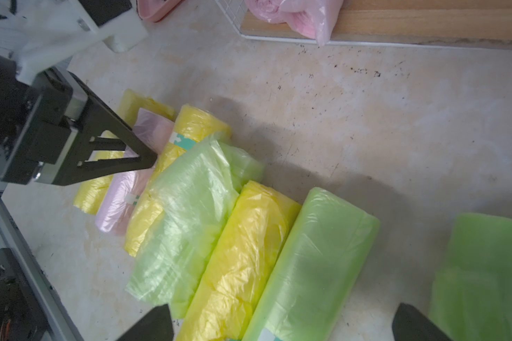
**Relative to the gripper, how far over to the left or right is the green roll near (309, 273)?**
right 1.4 cm

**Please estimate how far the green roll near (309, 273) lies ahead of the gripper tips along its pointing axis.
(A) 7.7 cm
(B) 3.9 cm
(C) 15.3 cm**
(B) 3.9 cm

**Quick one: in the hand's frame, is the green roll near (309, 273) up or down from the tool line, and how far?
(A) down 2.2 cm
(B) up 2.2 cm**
(A) down 2.2 cm

